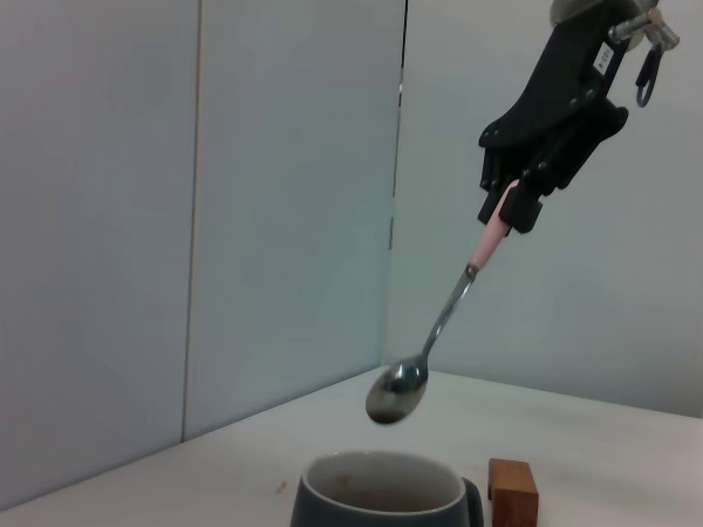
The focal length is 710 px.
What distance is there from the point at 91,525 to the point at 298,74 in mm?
467

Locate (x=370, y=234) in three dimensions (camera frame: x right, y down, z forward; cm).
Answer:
(2.5, -3.7, 92.0)

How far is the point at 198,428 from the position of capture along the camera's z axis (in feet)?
2.129

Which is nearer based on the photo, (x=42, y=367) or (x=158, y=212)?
(x=42, y=367)

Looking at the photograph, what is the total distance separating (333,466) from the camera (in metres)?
0.364

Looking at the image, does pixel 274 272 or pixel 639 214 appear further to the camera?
pixel 639 214

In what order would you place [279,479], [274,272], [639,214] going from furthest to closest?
1. [639,214]
2. [274,272]
3. [279,479]

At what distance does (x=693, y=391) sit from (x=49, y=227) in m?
0.718

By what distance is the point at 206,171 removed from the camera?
2.051ft

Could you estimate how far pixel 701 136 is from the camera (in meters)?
0.821

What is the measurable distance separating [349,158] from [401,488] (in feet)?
1.770

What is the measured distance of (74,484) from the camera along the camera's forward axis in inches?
20.90

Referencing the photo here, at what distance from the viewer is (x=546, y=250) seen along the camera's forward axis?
2.937 feet

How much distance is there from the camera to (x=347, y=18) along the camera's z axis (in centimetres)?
81.4

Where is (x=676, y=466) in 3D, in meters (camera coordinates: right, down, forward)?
(0.293, 0.183, 0.649)

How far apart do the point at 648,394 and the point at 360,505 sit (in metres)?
0.599

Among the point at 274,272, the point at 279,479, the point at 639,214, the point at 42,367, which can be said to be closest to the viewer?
the point at 42,367

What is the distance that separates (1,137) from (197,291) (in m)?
0.223

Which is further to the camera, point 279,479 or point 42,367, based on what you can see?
point 279,479

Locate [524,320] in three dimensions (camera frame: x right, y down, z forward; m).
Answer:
(0.220, 0.073, 0.913)

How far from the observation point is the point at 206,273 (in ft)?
2.096

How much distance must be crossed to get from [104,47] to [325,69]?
30.9 cm

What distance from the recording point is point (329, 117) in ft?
2.629
